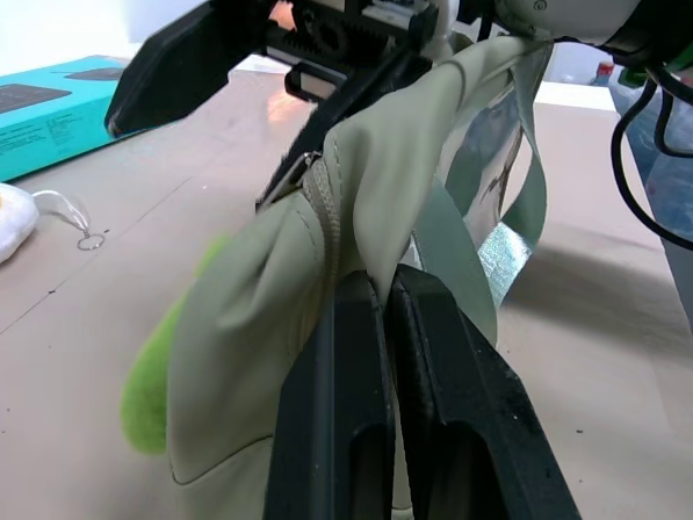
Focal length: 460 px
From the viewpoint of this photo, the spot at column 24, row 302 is 11.1 inches away.
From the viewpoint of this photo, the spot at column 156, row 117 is 5.8 inches away.
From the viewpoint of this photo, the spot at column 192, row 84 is 6.1 inches away.
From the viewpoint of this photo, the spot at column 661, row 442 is 8.4 inches away.
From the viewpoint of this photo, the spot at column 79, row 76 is 19.7 inches away.
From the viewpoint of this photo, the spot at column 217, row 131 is 19.6 inches away.
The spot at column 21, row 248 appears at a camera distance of 12.7 inches.
